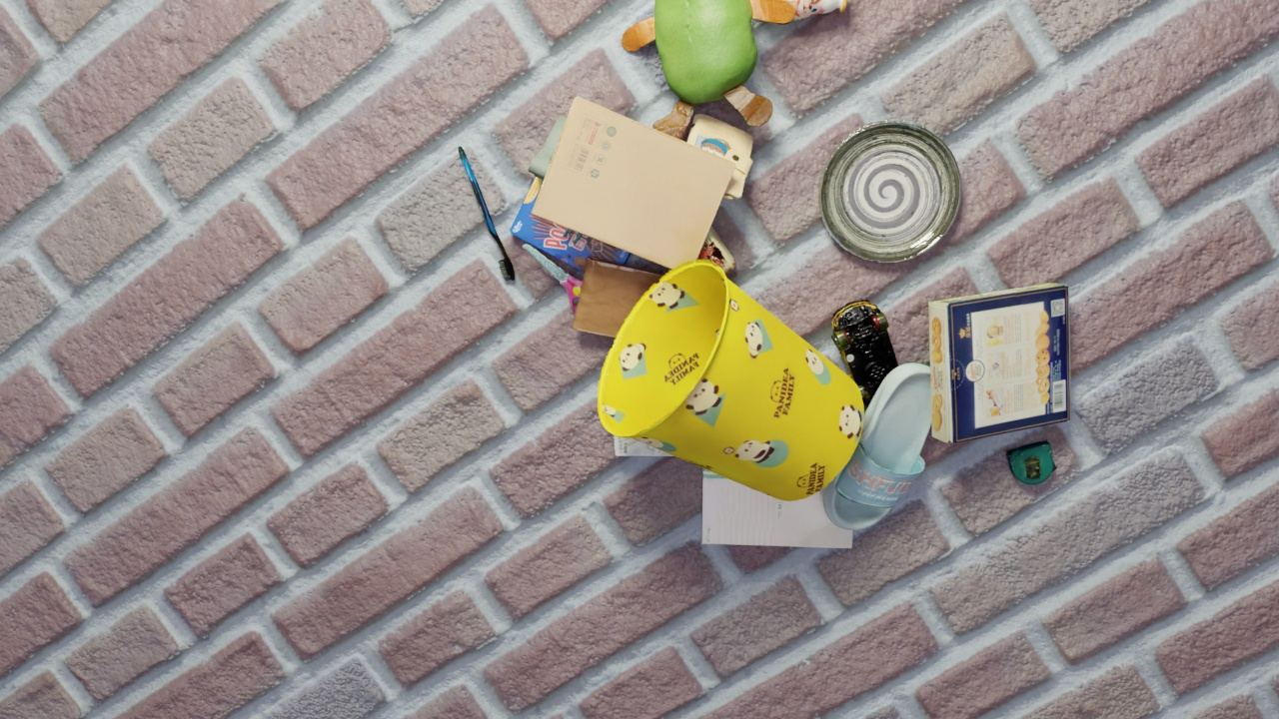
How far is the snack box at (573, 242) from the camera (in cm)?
120.9
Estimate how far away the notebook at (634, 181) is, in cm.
109.4
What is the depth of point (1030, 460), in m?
1.211
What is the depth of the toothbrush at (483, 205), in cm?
122.2
